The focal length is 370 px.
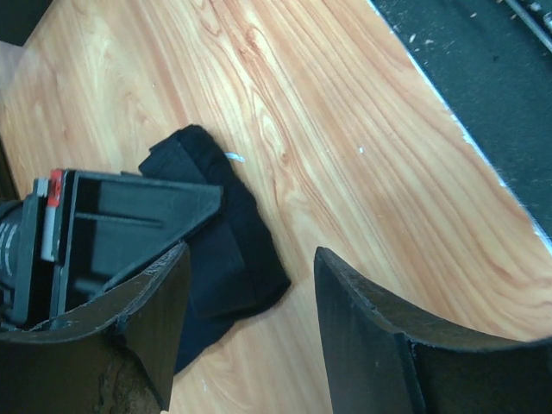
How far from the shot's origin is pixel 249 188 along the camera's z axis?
210 millimetres

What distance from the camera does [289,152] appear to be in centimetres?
19.5

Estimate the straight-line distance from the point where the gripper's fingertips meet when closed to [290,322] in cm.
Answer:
6.4

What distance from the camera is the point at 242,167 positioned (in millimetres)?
213

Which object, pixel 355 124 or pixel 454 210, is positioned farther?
pixel 355 124

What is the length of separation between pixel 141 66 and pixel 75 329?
0.244 meters

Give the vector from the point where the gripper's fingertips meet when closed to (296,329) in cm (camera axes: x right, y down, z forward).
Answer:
(2.0, 4.4, 4.4)

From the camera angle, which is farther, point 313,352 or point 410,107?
point 313,352

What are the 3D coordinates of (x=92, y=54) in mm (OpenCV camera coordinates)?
(-155, -129, 307)

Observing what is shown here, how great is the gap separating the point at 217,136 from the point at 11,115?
13.02 inches

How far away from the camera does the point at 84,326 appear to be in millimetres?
70

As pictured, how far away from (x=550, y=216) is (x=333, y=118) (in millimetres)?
95

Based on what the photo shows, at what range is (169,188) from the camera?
19.4 cm

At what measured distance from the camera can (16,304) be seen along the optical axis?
0.611 feet

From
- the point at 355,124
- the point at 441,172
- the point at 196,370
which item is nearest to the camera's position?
the point at 441,172

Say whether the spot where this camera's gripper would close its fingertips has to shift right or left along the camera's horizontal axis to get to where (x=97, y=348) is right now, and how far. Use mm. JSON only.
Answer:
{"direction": "left", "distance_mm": 19}

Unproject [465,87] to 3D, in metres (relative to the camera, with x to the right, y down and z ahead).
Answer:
(0.077, -0.049, 0.155)

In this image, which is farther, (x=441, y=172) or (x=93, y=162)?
(x=93, y=162)

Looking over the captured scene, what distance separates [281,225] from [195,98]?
103 mm

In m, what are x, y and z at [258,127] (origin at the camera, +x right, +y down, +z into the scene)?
(-0.010, -0.044, 0.207)

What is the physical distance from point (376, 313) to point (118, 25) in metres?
0.297

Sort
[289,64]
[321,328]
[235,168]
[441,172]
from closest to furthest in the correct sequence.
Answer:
[321,328], [441,172], [289,64], [235,168]

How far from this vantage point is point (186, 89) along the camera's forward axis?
24.0 centimetres

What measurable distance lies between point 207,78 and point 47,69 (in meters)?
0.231

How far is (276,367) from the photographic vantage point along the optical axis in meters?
0.200

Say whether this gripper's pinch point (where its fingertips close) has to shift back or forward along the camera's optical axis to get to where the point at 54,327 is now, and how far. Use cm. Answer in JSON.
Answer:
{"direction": "back", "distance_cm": 8.1}

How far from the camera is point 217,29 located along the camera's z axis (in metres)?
0.224
